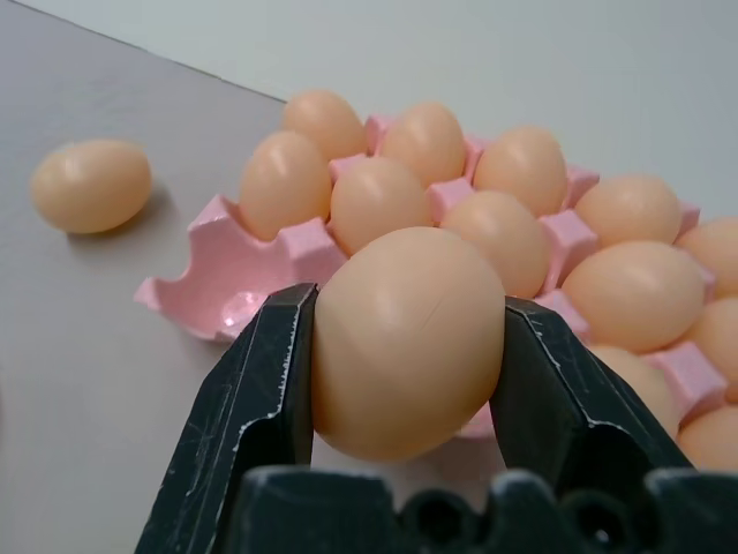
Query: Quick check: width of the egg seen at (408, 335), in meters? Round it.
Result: 0.03 m.
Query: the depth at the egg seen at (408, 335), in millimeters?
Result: 78 mm.
